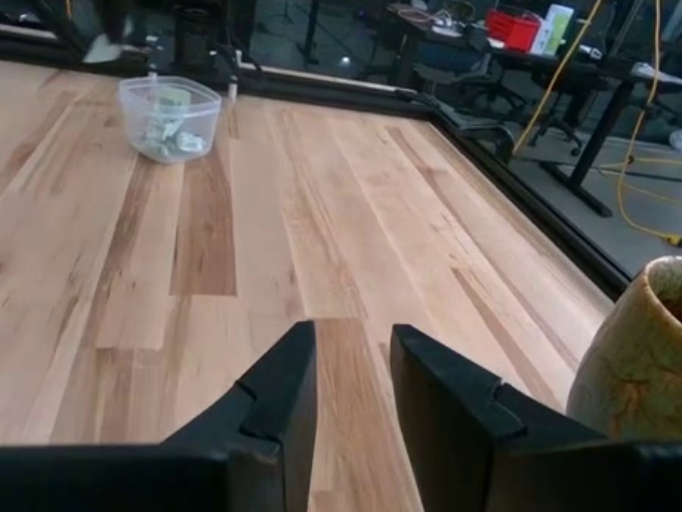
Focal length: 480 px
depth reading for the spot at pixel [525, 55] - 267.5 centimetres
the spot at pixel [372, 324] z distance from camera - 32.5 centimetres
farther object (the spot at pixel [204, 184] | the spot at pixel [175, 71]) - the spot at pixel [175, 71]
